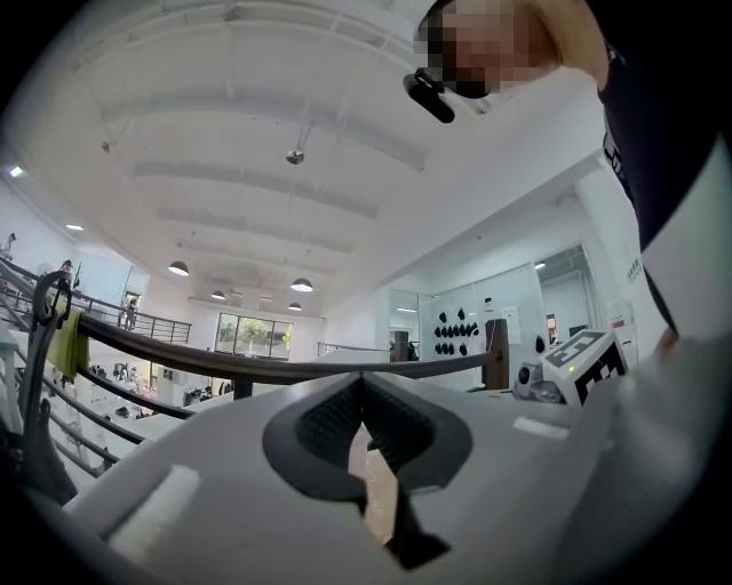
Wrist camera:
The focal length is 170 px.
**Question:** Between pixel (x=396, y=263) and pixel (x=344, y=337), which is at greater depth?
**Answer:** pixel (x=344, y=337)

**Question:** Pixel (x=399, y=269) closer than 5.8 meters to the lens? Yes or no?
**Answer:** yes

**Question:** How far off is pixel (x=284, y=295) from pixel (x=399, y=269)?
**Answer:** 5.73 meters

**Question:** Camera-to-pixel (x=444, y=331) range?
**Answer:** 3.96 meters

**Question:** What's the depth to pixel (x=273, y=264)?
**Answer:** 5.28 meters

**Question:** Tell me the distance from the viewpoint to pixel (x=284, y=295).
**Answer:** 6.83 meters

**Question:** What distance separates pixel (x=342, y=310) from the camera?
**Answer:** 5.54 meters

